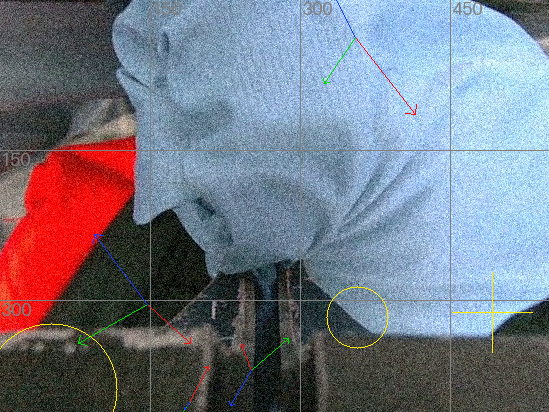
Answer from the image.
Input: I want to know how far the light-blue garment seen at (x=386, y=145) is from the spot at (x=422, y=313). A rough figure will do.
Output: About 2 inches
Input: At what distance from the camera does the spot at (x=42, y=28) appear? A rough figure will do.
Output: About 5 inches
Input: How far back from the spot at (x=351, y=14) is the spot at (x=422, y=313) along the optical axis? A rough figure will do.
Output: About 1 inch
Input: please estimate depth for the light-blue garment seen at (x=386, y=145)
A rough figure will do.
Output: About 4 inches
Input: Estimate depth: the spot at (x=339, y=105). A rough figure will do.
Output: About 4 inches
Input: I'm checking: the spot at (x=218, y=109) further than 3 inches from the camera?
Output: Yes
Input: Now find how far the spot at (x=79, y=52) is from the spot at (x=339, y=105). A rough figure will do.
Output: About 3 inches
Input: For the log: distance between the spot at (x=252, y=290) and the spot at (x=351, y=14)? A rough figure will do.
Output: About 3 inches
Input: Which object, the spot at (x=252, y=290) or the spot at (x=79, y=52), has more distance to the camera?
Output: The spot at (x=79, y=52)
